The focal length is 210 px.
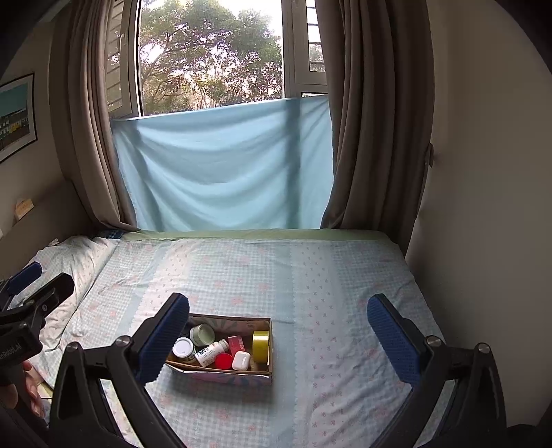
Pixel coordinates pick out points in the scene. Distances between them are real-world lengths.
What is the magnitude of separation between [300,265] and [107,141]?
1233 millimetres

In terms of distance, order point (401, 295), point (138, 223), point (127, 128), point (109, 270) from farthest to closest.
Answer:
point (138, 223) → point (127, 128) → point (109, 270) → point (401, 295)

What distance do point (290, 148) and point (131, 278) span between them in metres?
1.009

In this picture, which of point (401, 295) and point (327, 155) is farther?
point (327, 155)

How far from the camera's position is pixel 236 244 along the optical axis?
962 mm

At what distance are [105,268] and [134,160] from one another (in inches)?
26.64

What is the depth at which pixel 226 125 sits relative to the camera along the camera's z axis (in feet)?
3.123

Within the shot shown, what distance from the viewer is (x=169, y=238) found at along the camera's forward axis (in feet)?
3.334

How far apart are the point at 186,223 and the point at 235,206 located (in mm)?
361

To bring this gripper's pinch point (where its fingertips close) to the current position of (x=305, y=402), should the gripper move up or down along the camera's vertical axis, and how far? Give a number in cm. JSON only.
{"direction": "down", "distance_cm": 40.9}

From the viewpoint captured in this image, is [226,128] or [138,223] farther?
[138,223]

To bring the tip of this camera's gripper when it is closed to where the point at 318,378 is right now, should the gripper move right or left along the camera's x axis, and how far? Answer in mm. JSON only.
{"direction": "right", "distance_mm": 116}

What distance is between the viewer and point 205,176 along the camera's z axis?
111.2 cm

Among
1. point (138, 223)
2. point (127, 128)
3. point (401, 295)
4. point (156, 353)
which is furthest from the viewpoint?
point (138, 223)

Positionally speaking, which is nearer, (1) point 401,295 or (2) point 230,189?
(1) point 401,295

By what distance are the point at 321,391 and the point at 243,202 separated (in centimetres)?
102.2

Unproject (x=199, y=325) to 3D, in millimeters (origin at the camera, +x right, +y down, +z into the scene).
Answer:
(-231, 269, 565)

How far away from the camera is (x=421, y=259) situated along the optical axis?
0.882m

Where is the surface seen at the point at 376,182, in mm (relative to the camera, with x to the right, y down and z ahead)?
(458, -249, 883)

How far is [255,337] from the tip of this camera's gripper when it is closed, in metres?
0.460

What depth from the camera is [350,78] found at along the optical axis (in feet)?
2.006

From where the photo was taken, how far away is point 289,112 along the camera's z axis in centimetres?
91.1

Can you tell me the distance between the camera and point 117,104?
2.661 ft

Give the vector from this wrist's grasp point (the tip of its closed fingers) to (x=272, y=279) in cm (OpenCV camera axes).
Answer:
(-1.9, 13.0, 67.0)

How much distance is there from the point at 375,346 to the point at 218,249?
756 millimetres

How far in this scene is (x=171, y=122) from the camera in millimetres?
924

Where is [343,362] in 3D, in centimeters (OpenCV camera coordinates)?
(19.4, 37.2, 52.2)
